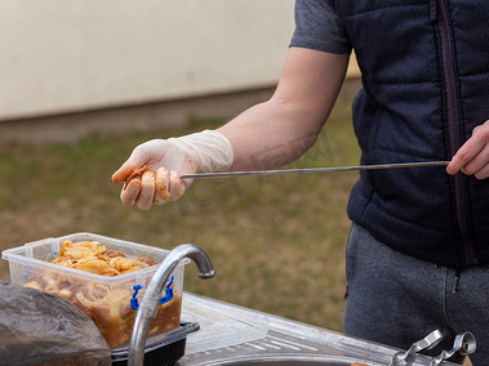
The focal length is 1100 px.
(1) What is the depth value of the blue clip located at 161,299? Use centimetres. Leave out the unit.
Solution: 161
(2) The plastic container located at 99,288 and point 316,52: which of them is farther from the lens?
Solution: point 316,52
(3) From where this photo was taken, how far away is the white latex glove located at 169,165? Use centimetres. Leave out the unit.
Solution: 173
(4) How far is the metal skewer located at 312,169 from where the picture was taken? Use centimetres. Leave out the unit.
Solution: 157
